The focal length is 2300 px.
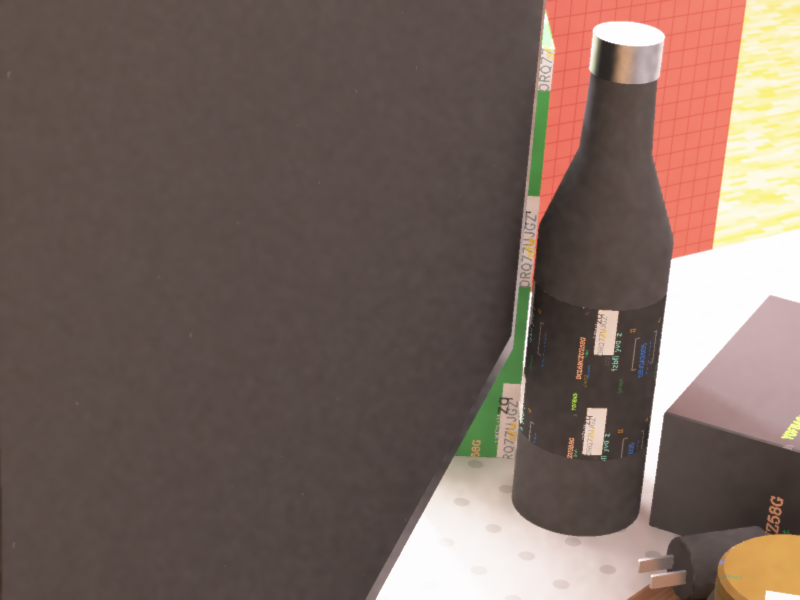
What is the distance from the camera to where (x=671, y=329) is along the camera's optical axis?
1.24 meters

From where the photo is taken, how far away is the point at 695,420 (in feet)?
3.37

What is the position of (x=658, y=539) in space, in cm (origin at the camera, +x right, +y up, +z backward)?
(11.8, -10.9, -104.8)

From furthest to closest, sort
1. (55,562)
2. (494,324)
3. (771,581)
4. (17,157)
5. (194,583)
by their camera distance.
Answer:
(494,324)
(771,581)
(194,583)
(55,562)
(17,157)

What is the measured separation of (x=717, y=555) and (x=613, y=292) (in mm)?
122

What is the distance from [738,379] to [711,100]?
62.8cm

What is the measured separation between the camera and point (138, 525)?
568mm

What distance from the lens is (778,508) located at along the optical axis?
1.02m

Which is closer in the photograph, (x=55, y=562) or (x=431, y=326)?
(x=55, y=562)

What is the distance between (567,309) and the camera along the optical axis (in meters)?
1.00

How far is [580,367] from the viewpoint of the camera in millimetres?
1009

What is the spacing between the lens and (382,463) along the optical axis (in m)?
0.82

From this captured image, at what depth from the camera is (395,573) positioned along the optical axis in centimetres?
100.8

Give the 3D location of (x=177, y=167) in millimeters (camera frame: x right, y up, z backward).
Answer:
(-53, 32, -548)

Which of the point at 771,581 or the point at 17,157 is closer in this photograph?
the point at 17,157

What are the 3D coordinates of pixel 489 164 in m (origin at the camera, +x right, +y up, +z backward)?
(0.036, 0.054, -0.918)

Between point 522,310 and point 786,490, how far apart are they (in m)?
0.15

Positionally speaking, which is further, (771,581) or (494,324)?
(494,324)

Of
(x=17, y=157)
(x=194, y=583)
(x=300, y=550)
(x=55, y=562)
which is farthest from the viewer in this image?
(x=300, y=550)

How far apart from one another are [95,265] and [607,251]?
1.652 feet

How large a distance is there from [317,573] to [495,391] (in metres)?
0.34

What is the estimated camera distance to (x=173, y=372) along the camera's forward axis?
57.3cm

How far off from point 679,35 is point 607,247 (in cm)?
66.2
